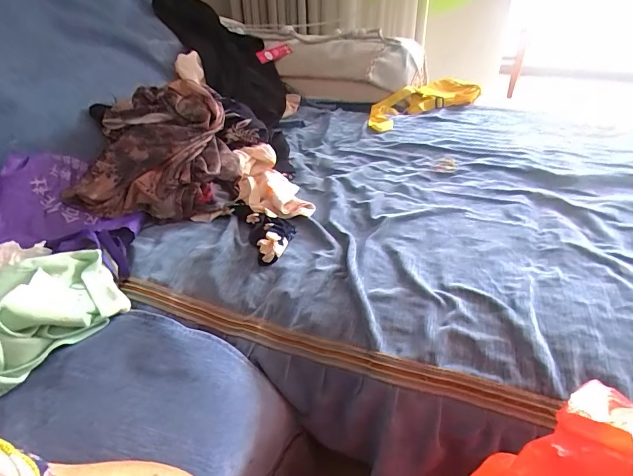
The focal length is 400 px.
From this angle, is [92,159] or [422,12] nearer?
[92,159]

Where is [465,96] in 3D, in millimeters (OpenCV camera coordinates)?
(401, -381, 1086)

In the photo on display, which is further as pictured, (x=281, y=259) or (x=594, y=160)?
(x=594, y=160)

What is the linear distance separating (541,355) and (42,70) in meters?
0.915

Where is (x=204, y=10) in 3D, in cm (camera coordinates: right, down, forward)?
(-27.7, -56.3, 100.0)

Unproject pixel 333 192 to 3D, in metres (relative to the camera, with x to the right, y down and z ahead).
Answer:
(0.032, -0.083, 0.738)

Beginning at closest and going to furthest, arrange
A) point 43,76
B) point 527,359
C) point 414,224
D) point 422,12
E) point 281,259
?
point 527,359, point 281,259, point 414,224, point 43,76, point 422,12

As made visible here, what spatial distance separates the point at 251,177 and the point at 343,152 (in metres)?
0.263

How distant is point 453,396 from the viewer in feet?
1.414

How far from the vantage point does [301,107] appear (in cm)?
110.3

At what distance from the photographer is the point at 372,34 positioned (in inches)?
47.42

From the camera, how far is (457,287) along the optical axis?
522 mm

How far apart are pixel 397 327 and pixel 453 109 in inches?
30.81

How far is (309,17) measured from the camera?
146.7cm

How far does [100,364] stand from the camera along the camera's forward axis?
0.445 meters

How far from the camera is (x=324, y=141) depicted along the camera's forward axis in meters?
0.927

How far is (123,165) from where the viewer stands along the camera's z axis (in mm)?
667

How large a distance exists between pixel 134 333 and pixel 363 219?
1.268 ft

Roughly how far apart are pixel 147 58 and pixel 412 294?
77.4 cm

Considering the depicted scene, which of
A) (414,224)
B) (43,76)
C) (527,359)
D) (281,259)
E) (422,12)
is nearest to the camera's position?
(527,359)

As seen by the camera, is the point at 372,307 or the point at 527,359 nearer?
the point at 527,359

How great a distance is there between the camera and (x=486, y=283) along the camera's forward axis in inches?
20.85

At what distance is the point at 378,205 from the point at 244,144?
0.270 m
